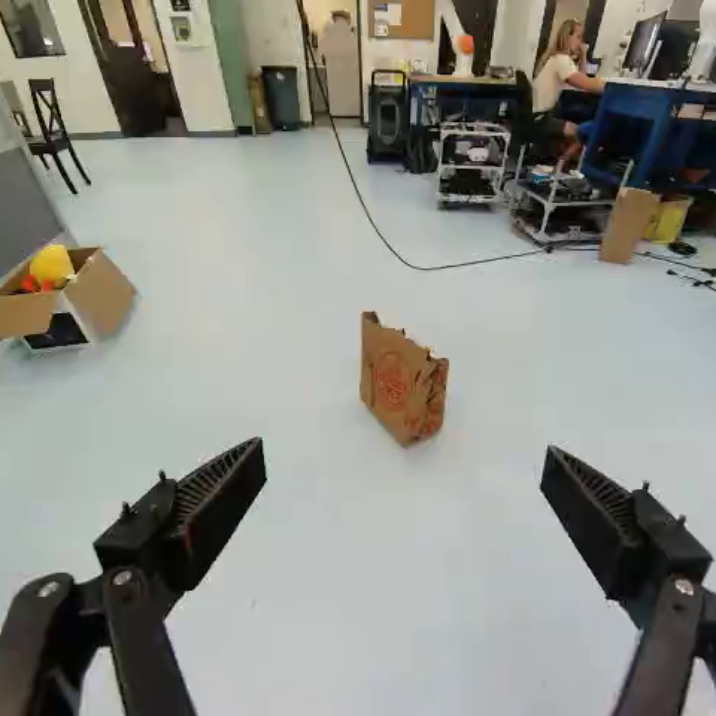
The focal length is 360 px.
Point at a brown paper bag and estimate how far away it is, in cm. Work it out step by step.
Location: (402, 382)
Endpoints: (404, 330), (404, 445)
Span in the image = 445 - 330 = 115 px
Physical span ~ 39.3 cm
Distance from the camera = focal length * physical span / span in the image = 360 * 39.3 / 115 = 123.0 cm
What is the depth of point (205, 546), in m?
0.129
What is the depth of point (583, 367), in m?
1.610
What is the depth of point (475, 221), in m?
3.055
